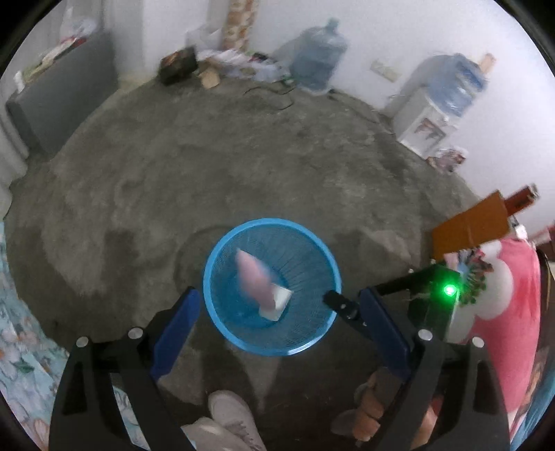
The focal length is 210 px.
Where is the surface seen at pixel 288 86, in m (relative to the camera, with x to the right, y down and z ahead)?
(0.056, -0.779, 0.950)

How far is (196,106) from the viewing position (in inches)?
29.07

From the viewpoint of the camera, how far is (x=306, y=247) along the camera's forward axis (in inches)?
16.47

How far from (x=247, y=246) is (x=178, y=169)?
0.384 metres

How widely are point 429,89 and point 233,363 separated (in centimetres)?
154.5

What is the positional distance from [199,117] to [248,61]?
0.460 meters

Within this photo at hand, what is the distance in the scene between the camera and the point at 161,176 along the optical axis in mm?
591

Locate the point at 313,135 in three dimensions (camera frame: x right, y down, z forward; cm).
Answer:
(15.1, -41.1, 83.0)

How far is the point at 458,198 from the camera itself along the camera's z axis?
3.561 ft

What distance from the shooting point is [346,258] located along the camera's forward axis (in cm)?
65.3

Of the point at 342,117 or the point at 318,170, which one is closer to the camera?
the point at 318,170

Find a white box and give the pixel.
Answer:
(280,303)

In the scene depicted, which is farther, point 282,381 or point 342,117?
point 342,117

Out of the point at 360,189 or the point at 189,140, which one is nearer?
the point at 189,140

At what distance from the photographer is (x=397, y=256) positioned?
2.361ft

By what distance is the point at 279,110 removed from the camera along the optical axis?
0.840 m

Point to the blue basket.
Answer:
(222, 330)

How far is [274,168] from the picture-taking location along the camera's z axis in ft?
2.324

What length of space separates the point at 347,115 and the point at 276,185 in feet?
2.195
